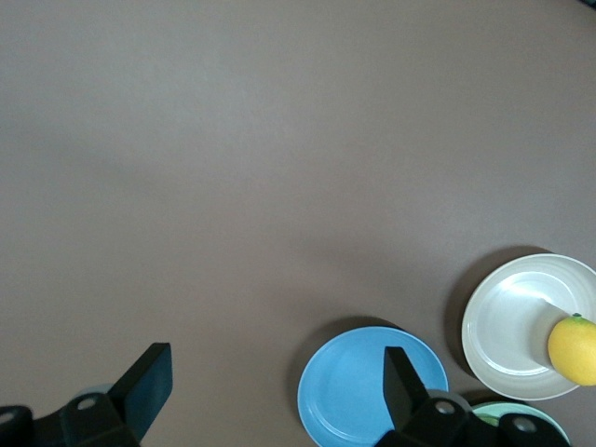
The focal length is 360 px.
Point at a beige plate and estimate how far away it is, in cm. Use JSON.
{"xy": [512, 326], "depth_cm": 47.2}
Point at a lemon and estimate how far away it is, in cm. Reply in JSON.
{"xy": [573, 349], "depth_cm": 42.7}
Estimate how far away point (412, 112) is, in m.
0.442
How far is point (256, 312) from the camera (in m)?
0.477
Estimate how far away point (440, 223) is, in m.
0.462
